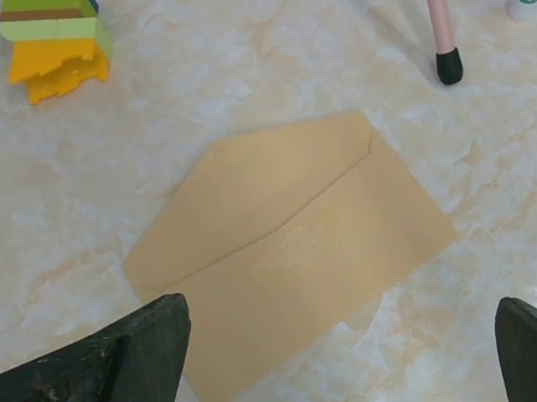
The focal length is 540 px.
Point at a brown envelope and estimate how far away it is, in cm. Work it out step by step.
Pixel: (300, 221)
Opposite edges: (211, 149), (333, 324)
Size in pixels = √((333 - 211)² + (324 - 149)²) = 213 px
Physical size ≈ 16.6 cm
Distance from the camera = focal length · physical size / size in pixels = 540 · 16.6 / 213 = 42.1 cm
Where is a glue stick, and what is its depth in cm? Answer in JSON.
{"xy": [523, 1], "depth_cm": 43.0}
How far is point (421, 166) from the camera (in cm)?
41.3
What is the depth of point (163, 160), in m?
0.421
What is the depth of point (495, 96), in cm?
42.9
